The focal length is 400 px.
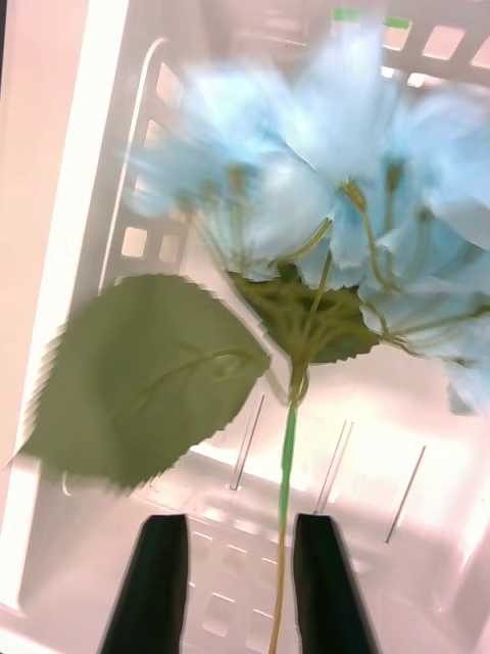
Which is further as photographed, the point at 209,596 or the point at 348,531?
the point at 348,531

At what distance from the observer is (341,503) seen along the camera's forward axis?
27.2cm

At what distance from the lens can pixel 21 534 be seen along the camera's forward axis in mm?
195

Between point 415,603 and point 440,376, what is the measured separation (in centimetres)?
15.2

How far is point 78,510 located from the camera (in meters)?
0.235

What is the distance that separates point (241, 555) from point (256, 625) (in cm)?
4.7

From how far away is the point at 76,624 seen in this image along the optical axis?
20.2 cm

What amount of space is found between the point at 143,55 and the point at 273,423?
0.219 meters

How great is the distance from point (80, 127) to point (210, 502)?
247 mm

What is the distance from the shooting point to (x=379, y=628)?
9.65 inches

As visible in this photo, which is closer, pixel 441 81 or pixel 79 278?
pixel 79 278

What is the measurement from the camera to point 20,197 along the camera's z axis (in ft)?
0.960

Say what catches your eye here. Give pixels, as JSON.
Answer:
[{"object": "blue flower", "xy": [338, 205]}, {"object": "big green leaf", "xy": [143, 378]}]

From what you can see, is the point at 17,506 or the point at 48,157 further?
the point at 48,157

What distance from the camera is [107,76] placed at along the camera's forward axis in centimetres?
15.7

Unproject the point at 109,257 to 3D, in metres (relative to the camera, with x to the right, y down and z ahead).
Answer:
(-0.063, -0.033, 0.190)

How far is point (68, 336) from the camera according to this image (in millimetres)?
179

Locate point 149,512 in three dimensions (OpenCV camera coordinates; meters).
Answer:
(-0.065, 0.129, 0.277)
